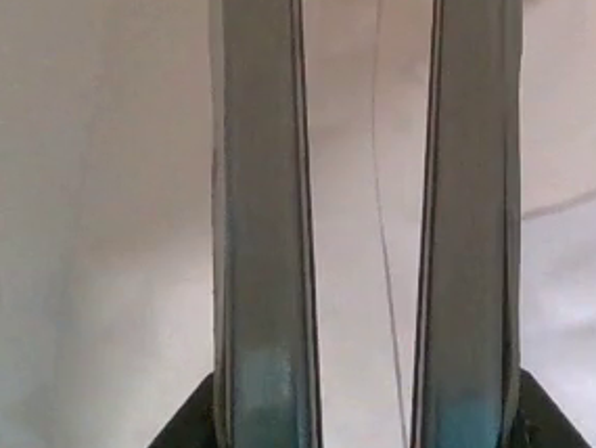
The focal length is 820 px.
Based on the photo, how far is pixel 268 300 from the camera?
0.08m

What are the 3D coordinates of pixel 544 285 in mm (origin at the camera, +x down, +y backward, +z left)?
(19, -247, -75)

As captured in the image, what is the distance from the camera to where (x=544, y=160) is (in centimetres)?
23.9

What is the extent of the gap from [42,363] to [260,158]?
0.989ft

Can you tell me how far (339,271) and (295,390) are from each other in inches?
8.96

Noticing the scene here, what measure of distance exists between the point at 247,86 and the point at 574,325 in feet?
0.61

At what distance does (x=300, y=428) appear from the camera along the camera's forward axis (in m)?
0.08

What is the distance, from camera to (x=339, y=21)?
0.930 ft

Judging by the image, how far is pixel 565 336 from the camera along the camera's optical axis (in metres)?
0.25

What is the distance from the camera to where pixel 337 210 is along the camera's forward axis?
30.3 centimetres

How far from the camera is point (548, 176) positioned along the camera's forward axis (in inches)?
9.42

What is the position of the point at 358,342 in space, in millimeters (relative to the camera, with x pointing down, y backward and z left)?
(43, -307, -23)

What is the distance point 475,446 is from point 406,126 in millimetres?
203

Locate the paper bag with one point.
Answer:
(5, 53)

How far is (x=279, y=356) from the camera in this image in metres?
0.08
